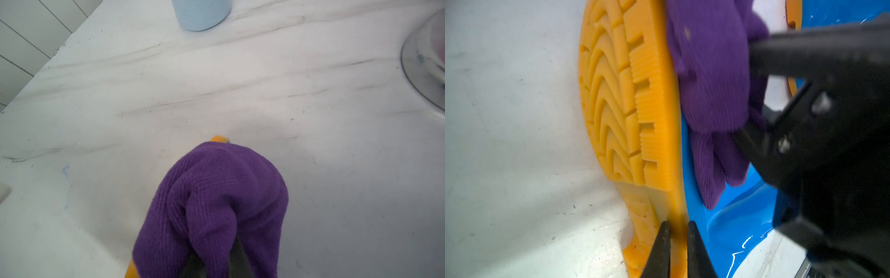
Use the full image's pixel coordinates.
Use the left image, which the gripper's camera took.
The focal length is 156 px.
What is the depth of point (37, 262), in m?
0.18
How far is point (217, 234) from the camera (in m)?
0.07
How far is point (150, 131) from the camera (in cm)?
21.6
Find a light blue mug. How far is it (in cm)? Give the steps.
Position in the image: (201, 14)
Opposite edges: (175, 15), (227, 15)
Span in pixels = 227 − 175 = 52 px
Actual span ≈ 8.9 cm
Distance = focal length × actual span ÷ span in pixels = 156 × 8.9 ÷ 52 = 26.7 cm
